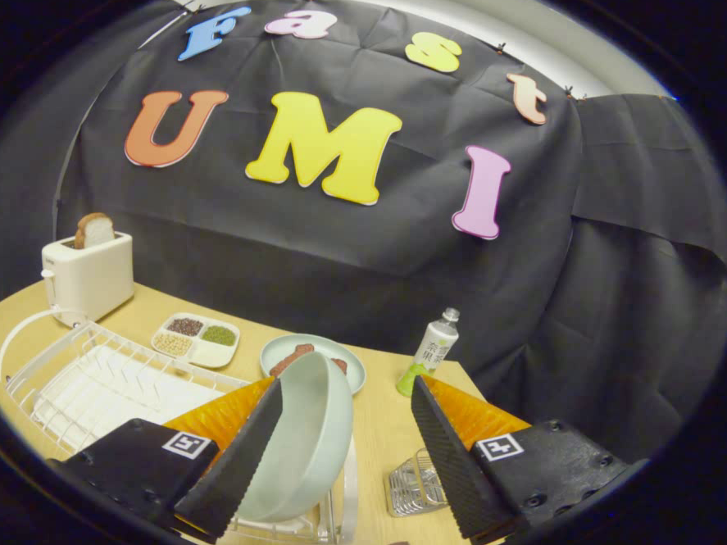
By how much does the camera's distance to the surface at 227,174 exceed its distance to the surface at 406,385?
10.4 centimeters
How far into the scene is the surface at 367,288, counting from the camera?
68.2 centimeters
Please tell me the depth of the surface at 401,276 as seen from the camera.
68.9 centimeters
Report the point-to-point distance between the surface at 401,276 and the surface at 202,166.
62.1 centimeters
